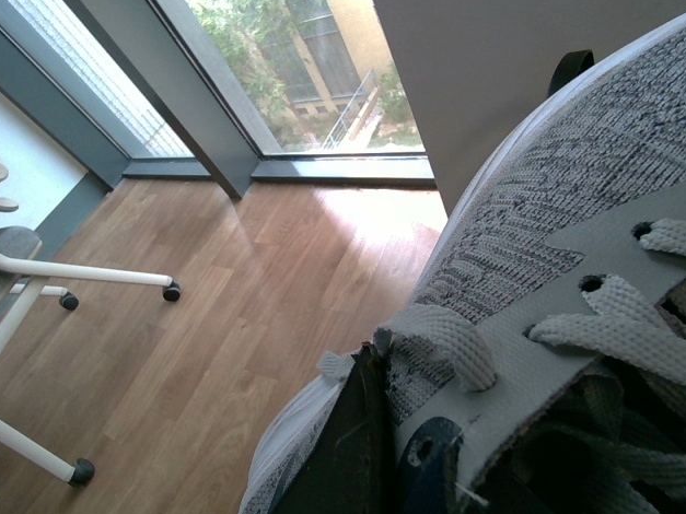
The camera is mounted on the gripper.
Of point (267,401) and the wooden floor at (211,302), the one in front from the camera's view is point (267,401).
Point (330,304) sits 41 inches from the camera.
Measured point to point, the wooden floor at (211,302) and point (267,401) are 16 inches apart.
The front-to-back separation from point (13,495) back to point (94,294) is 17 inches.
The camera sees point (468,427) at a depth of 3 inches.
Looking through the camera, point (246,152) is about 62 inches away.
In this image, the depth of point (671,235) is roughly 3 inches.
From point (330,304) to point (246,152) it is 31 inches.
